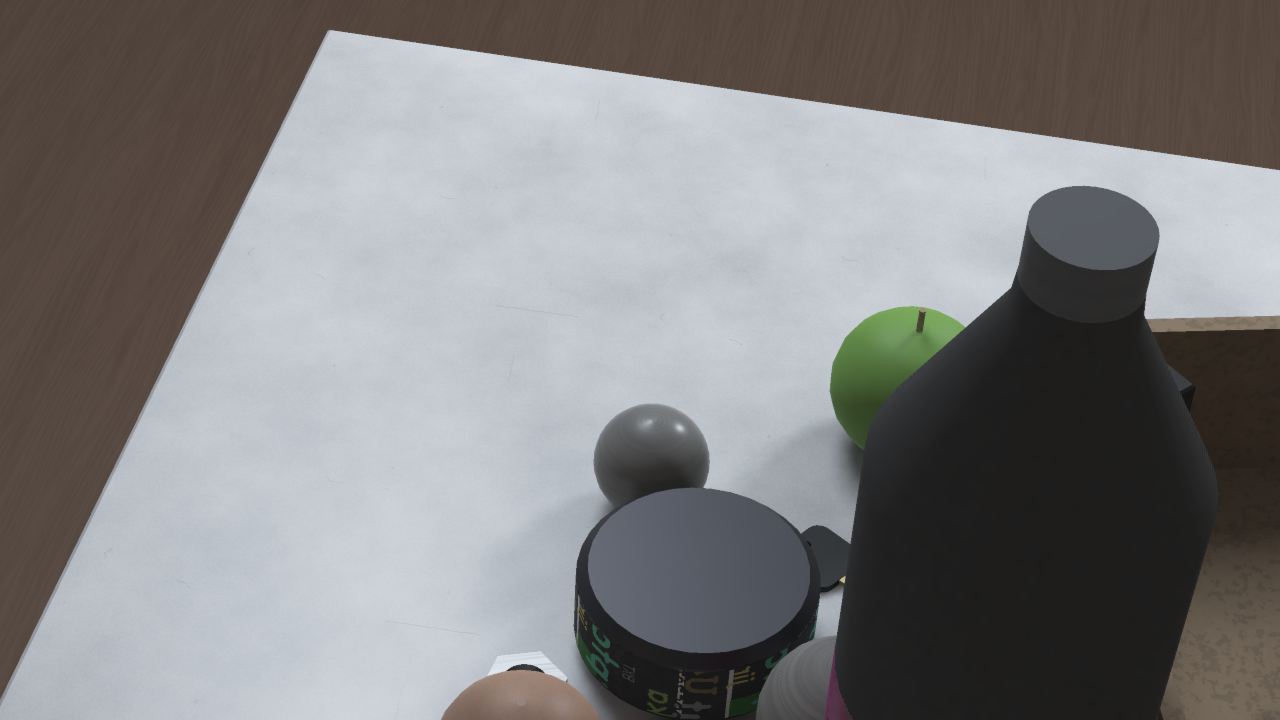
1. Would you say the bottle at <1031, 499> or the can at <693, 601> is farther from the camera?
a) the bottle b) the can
b
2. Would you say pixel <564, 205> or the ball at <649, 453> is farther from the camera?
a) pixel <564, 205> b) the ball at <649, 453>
a
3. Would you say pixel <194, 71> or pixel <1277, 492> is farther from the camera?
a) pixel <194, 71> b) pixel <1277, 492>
a
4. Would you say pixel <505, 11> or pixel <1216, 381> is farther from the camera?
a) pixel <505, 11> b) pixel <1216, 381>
a
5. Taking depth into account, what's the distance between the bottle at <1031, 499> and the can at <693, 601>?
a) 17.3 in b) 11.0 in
b
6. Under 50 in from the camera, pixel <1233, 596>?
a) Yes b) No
a
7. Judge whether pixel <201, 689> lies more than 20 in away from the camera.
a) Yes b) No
a
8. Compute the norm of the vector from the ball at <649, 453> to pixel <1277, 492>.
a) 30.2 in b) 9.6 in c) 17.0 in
b
